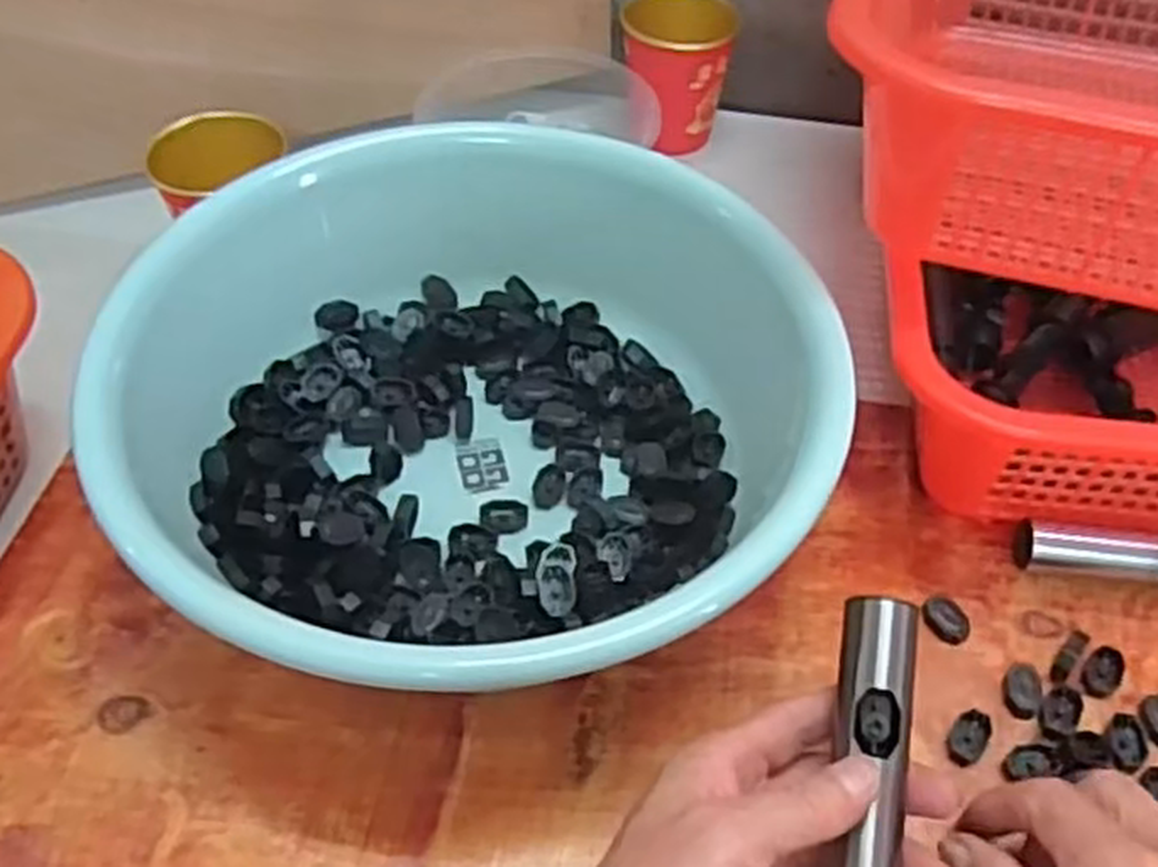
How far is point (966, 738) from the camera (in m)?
0.427
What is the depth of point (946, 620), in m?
0.462
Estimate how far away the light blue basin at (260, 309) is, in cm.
46.9
